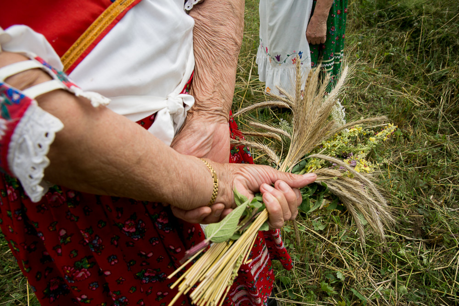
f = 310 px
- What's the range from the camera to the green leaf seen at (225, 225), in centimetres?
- Somewhere near 44.0 cm.
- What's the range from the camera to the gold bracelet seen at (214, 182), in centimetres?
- Somewhere near 46.4 cm.
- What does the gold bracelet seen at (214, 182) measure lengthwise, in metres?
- About 0.063 m, I think.
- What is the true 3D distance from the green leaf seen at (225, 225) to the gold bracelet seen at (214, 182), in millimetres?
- Straight line: 65 mm.
